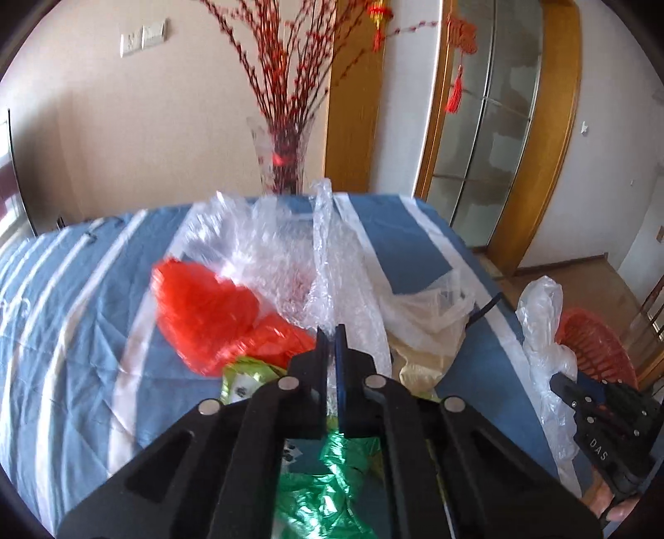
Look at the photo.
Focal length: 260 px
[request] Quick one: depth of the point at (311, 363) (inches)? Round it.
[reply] 4 in.
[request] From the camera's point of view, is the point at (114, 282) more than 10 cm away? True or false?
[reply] True.
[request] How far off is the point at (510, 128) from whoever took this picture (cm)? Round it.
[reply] 105 cm.
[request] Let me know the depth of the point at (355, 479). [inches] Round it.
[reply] 4 in.
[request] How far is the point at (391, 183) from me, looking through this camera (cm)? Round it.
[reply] 89 cm.
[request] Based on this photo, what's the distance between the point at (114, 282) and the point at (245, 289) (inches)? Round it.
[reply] 9 in.
